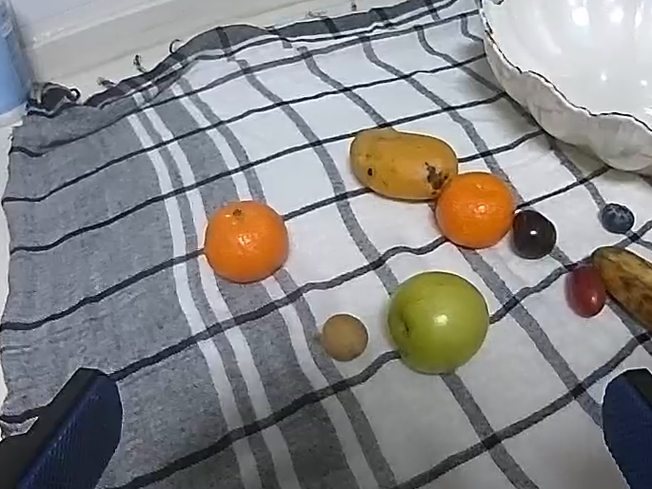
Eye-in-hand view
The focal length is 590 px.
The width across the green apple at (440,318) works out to 46 mm.
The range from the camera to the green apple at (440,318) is 259 mm.
